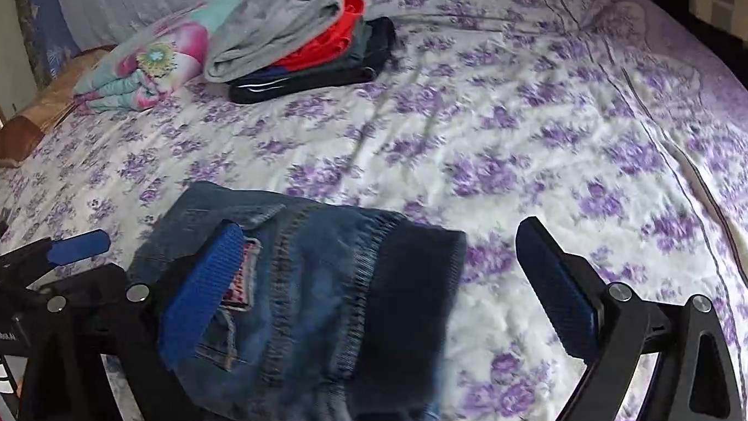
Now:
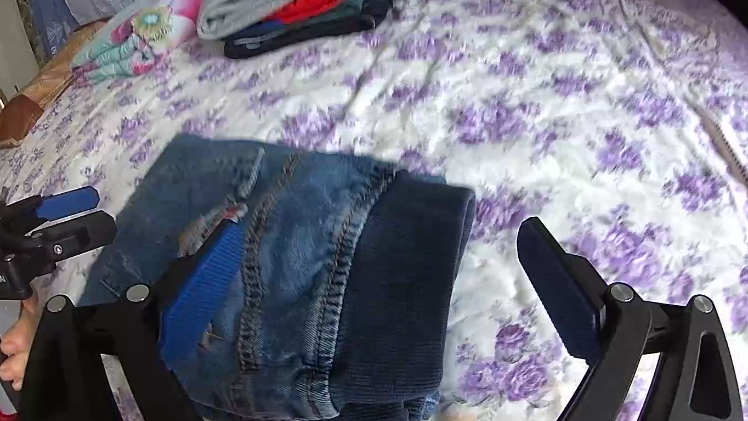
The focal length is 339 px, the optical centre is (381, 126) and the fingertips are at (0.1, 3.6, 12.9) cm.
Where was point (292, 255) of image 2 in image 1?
[314, 291]
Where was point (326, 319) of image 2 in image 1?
[345, 340]
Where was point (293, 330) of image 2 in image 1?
[315, 351]
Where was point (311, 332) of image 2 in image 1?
[331, 353]
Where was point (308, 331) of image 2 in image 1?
[329, 352]
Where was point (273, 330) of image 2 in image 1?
[298, 352]
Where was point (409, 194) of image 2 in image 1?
[413, 235]
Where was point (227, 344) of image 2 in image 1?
[252, 366]
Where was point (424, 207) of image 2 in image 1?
[426, 245]
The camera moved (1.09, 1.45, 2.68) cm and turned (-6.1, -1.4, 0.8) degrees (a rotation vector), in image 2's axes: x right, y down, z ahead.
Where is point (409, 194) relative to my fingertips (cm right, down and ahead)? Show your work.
Same point in image 1: (413, 235)
Lens distortion: too large to triangulate
Depth by eye ~ 14.6 cm
Right of the camera = (x - centre x) * depth / focal length = (409 - 381) * 14.6 / 339 = 1.2 cm
Down from the camera = (y - centre y) * depth / focal length = (194 - 126) * 14.6 / 339 = 2.9 cm
Offset = (right, down, depth) - fingertips = (1.2, 2.9, 14.6) - (0.1, 3.6, 12.9) = (1.1, -0.7, 1.7) cm
Would the fingertips close on that exact spot? no
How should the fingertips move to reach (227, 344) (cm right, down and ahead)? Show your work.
Same point in image 1: (252, 366)
Lens distortion: too large to triangulate
Depth by eye ~ 11.3 cm
Right of the camera ~ -6.7 cm
Down from the camera ~ 9.5 cm
Offset = (right, down, depth) - fingertips = (-6.7, 9.5, 11.3) - (0.1, 3.6, 12.9) = (-6.8, 5.9, -1.6) cm
Would the fingertips close on that exact spot? no
